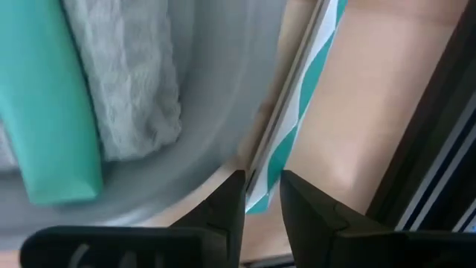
depth from camera for the teal-and-white handle at pixel (286,141)
(Unit: centimeters) Digits only.
10.7
Which way is the teal-and-white handle at pixel (286,141) from the fingertips, left or right, and how far, in centimeters? Digits only. Count right as positive.
1.1
vertical distance from gripper axis to the teal-and-white handle at pixel (286,141) (gripper frame), in centimeters? Digits only. Positive means up.
1.5
